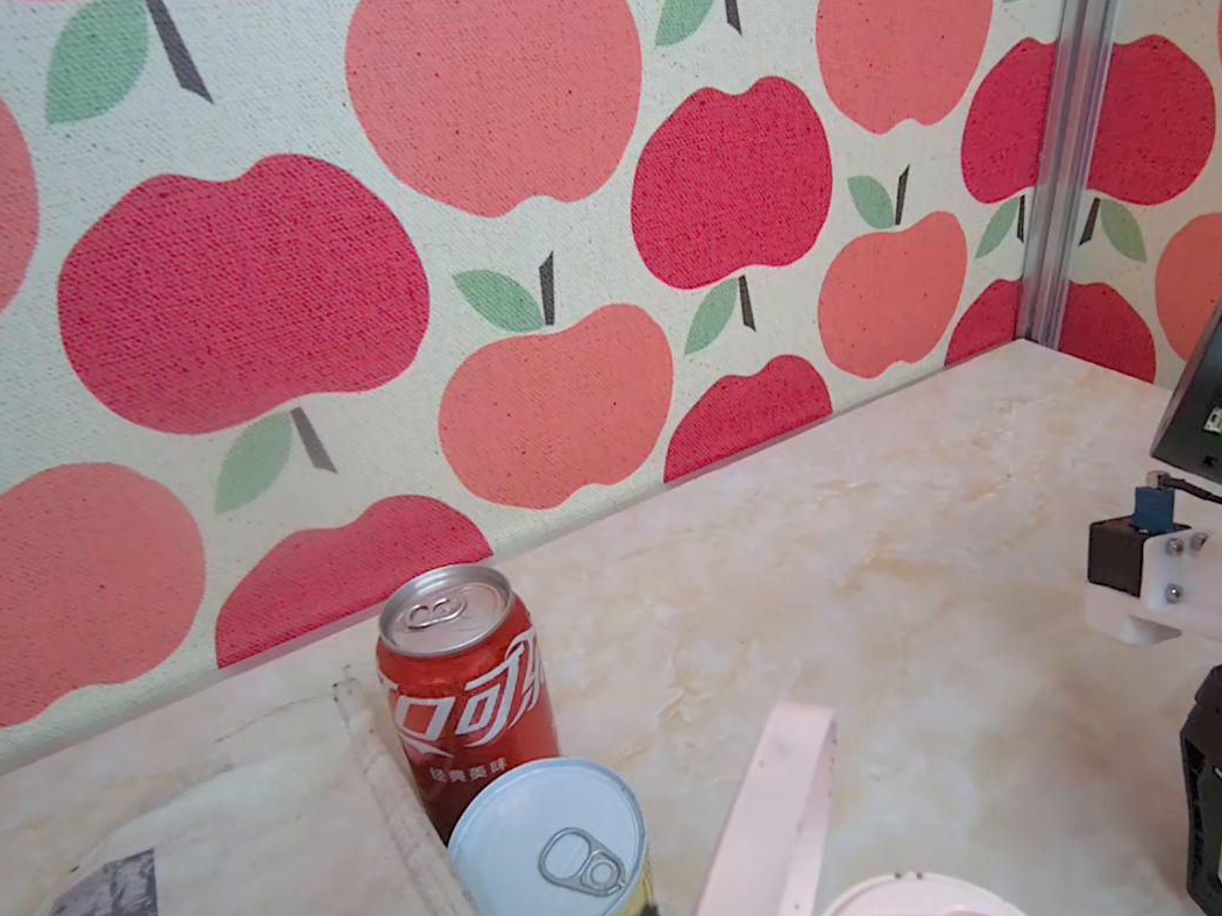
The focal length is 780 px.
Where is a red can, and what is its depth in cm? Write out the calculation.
Location: (459, 648)
Edge pixels: (393, 719), (541, 673)
Size in the image = sqrt((541 - 393)^2 + (719 - 673)^2) = 155 px
Physical size: about 5.9 cm
Depth = focal length * physical size / size in the image = 780 * 5.9 / 155 = 29.7 cm
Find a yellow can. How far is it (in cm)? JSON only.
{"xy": [552, 837], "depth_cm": 29.3}
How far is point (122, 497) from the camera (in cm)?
43.9
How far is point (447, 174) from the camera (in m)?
0.48
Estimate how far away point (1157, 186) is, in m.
0.71
